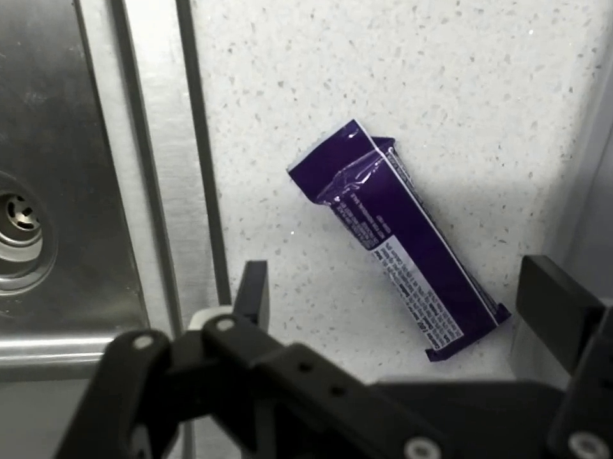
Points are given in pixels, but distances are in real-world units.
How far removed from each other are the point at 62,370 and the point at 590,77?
0.428 meters

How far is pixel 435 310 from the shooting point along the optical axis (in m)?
0.236

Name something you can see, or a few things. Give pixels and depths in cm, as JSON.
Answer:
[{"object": "purple-wrapped bar", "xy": [404, 248], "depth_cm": 22.4}]

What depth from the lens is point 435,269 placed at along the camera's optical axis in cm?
22.8

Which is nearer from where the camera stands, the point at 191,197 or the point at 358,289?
the point at 191,197

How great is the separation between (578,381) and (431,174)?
0.158 meters

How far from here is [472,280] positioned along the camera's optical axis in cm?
23.3

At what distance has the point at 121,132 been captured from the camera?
229 mm

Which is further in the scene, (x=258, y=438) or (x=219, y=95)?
(x=219, y=95)

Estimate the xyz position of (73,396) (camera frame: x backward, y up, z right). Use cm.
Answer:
(-40.0, -14.3, -20.0)

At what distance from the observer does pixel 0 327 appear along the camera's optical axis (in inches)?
16.44

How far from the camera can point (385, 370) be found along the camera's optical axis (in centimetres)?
27.3

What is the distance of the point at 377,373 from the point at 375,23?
0.621 ft

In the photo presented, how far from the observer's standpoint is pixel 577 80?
0.215 m

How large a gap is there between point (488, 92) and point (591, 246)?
98 millimetres

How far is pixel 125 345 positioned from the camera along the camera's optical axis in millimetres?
107

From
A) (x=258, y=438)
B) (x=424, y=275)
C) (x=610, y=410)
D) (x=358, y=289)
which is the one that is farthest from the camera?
(x=358, y=289)

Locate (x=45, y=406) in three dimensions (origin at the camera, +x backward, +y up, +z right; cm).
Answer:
(-40.5, -15.3, -22.6)
